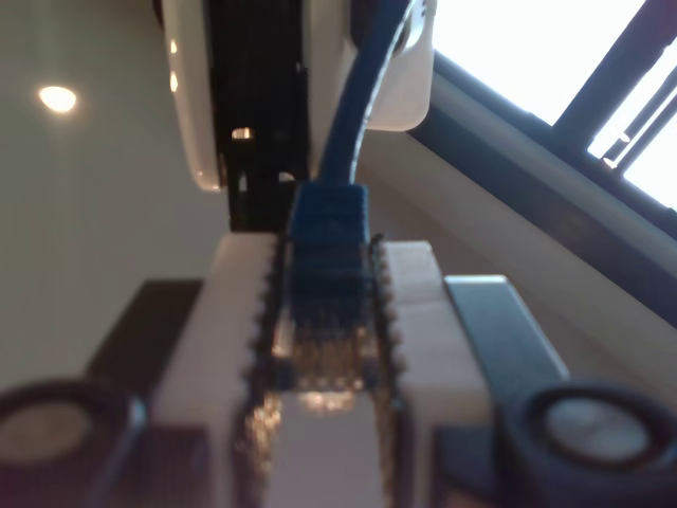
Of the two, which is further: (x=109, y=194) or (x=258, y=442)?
(x=109, y=194)

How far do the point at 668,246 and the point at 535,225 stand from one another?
1.885 feet

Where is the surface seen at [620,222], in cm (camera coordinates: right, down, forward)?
(128.7, -16.0, 293.9)

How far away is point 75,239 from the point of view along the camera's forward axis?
103.03 inches

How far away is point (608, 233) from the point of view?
2.971 metres

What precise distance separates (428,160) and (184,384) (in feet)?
10.209

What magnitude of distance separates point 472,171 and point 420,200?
0.314 meters

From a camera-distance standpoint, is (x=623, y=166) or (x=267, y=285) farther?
(x=623, y=166)

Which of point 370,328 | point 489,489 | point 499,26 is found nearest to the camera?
point 489,489

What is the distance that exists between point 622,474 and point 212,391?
46 mm

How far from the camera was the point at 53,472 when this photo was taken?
63 millimetres

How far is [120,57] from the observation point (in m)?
2.965

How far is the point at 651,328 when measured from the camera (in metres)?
3.073

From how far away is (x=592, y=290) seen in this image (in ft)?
10.167

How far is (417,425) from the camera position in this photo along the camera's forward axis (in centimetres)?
7.6

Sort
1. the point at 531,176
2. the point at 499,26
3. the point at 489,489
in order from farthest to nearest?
the point at 531,176 > the point at 499,26 > the point at 489,489

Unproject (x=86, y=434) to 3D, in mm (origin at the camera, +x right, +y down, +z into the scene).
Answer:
(-26, 18, 67)

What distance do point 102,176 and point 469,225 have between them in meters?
1.730

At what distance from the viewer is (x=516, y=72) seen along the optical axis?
2.789m

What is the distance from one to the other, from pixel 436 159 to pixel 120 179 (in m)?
1.453

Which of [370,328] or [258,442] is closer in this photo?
[258,442]

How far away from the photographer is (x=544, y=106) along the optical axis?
2874 mm

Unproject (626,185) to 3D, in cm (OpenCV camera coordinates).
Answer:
(131.4, -32.7, 293.7)
